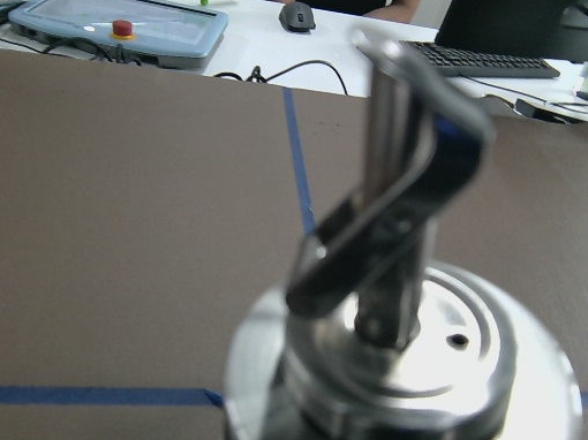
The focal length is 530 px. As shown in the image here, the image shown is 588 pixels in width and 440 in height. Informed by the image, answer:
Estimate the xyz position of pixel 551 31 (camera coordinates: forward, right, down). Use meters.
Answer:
(0.732, 0.358, -0.262)

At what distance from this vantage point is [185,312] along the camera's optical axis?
0.319 metres

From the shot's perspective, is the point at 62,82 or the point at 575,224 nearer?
the point at 575,224

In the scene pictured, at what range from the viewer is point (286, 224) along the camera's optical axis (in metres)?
0.405

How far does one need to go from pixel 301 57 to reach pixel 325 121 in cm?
45.1

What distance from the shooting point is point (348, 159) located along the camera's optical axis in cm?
50.0

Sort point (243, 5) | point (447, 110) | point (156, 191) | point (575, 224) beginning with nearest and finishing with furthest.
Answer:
point (447, 110) → point (156, 191) → point (575, 224) → point (243, 5)

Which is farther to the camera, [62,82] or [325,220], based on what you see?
[62,82]

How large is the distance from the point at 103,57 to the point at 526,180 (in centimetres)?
60.4

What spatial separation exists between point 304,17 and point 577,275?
826 millimetres

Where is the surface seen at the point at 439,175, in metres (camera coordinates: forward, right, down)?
(0.117, 0.032, -0.010)

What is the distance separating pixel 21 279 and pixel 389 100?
27.7cm

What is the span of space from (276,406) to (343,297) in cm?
3.8

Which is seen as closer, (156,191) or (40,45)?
(156,191)

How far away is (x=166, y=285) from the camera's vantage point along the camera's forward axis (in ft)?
1.095

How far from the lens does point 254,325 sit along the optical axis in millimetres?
169

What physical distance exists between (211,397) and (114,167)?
222mm

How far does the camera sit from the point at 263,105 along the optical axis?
21.99 inches

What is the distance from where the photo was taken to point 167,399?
0.890ft

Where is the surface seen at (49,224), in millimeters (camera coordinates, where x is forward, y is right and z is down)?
(360, -162, 3)

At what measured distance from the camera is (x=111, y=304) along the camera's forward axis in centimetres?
31.4

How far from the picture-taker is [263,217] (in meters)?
0.407

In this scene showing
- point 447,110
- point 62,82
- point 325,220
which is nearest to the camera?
point 447,110
